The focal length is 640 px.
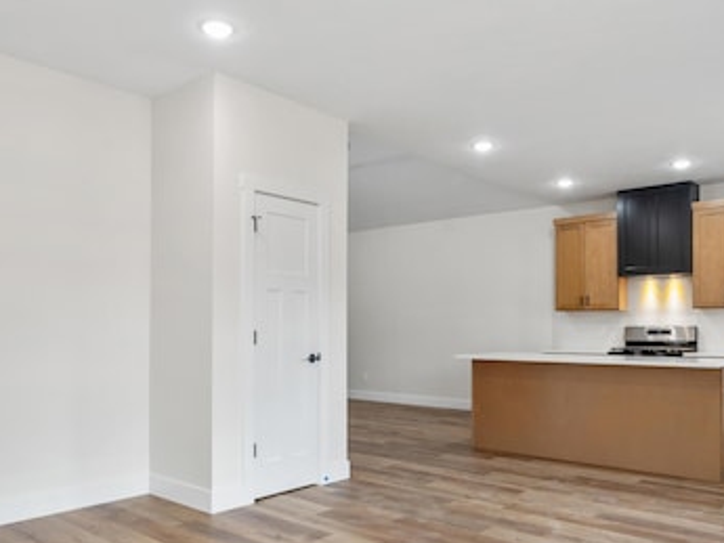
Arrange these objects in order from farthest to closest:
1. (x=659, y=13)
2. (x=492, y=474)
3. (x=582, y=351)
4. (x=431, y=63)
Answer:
(x=582, y=351) → (x=492, y=474) → (x=431, y=63) → (x=659, y=13)

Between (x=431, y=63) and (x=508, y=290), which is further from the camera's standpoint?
(x=508, y=290)

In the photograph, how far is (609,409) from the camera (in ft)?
16.9

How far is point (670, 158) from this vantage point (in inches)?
240

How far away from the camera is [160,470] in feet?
14.0

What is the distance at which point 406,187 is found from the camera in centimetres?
848

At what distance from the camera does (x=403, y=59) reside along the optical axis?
3.90 meters

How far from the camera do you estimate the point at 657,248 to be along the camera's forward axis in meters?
7.00

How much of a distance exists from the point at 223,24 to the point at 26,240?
175cm

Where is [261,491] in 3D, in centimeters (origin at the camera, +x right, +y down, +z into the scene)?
(-68, 148, 417)

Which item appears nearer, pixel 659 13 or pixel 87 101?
pixel 659 13

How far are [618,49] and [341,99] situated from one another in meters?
1.78

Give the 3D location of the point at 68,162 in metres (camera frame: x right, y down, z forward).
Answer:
(-1.87, -0.68, 4.08)

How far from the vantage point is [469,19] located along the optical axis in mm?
3413

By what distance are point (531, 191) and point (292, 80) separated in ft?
13.7

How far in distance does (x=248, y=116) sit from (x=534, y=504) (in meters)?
3.16

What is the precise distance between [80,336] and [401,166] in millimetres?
4651

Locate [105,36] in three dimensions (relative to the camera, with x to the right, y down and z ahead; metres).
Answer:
(-1.41, -1.28, 3.58)

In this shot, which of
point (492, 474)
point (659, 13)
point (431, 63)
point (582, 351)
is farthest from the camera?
point (582, 351)

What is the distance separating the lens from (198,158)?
416cm

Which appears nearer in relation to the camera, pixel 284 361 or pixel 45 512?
pixel 45 512

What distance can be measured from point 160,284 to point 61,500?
4.95 ft

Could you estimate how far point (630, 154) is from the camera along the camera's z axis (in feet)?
19.5
